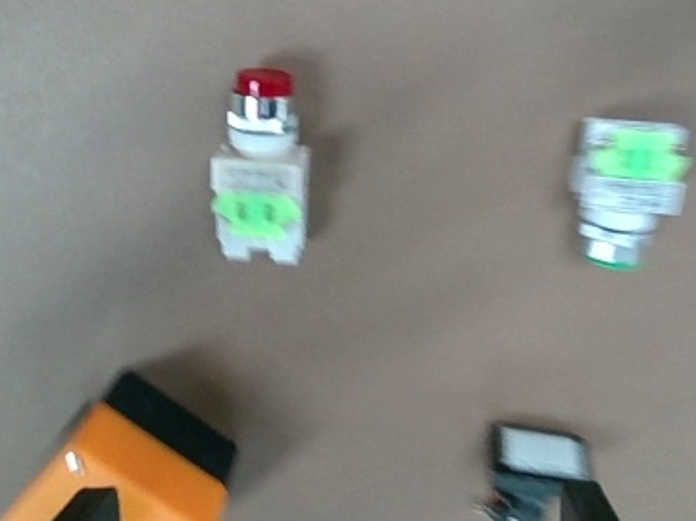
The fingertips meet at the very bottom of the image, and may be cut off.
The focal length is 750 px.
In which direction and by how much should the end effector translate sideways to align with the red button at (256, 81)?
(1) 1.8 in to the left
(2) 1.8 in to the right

1

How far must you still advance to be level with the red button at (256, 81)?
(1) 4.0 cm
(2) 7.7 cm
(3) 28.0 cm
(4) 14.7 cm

4

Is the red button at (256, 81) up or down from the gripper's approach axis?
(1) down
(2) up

2

